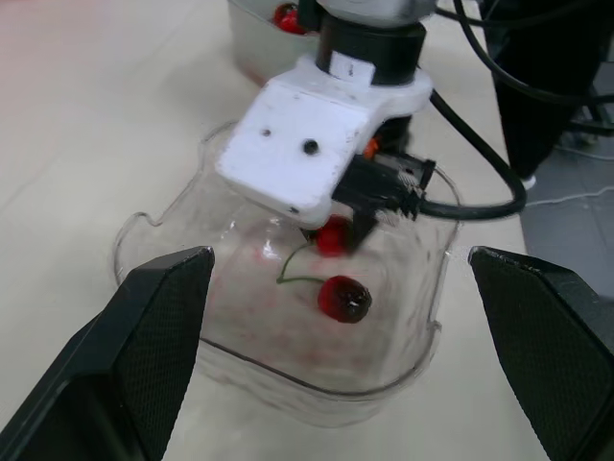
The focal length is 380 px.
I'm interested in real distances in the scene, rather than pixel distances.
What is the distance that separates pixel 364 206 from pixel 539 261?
0.233ft

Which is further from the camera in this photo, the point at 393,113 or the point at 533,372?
the point at 393,113

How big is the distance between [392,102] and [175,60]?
0.361 metres

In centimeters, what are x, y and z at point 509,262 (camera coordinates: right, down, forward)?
(4.4, 0.7, 8.4)

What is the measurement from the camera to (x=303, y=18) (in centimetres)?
17.7

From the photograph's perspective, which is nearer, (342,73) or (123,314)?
(123,314)

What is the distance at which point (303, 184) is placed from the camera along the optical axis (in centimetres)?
13.0

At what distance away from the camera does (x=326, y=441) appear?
0.193 m

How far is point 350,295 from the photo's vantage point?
0.761 ft

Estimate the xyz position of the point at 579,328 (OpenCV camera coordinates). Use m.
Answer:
(0.044, 0.016, 0.062)

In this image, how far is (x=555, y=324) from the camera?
0.222 feet

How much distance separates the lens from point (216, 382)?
209 millimetres

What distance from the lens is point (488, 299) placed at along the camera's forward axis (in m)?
0.092

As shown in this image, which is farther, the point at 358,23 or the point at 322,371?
the point at 322,371

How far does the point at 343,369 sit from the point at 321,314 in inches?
1.45

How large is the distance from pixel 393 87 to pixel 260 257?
0.489 feet

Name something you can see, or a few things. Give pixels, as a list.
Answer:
- clear bowl [307, 389]

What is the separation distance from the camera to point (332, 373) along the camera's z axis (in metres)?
0.217
